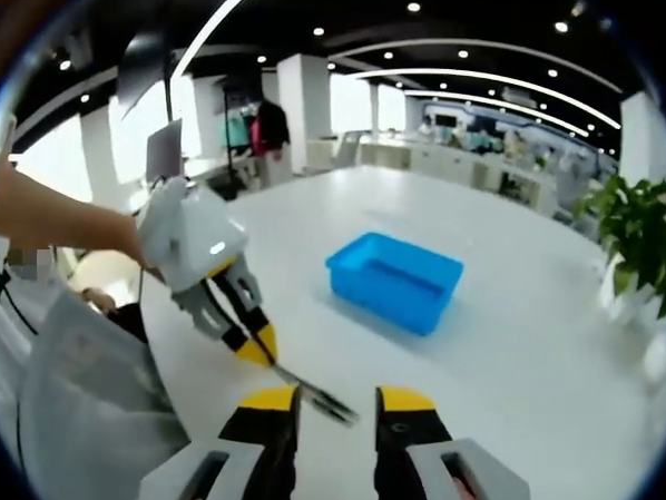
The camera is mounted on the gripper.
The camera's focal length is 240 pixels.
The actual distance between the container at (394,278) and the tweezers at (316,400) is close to 227 mm.
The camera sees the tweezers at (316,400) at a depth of 205 mm.
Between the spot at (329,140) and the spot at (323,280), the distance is 3148 mm.
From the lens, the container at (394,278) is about 368 mm away.
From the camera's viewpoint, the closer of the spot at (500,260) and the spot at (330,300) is the spot at (330,300).
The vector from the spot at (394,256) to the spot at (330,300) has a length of 132 mm.
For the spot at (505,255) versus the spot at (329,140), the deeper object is the spot at (329,140).
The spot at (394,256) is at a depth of 383 mm.
